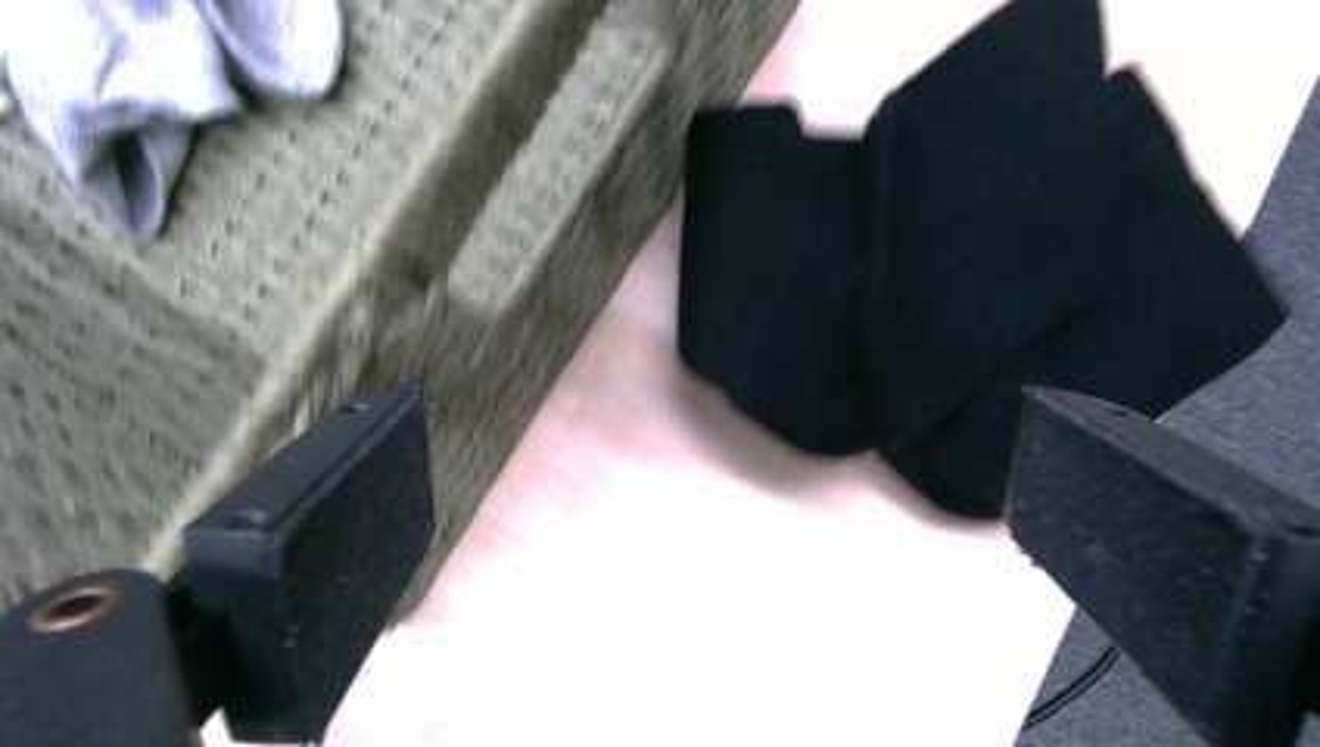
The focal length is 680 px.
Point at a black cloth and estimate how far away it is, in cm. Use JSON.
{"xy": [954, 256], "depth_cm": 20.6}
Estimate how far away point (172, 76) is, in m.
0.23
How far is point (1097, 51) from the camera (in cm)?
21.0
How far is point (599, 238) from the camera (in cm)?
18.5
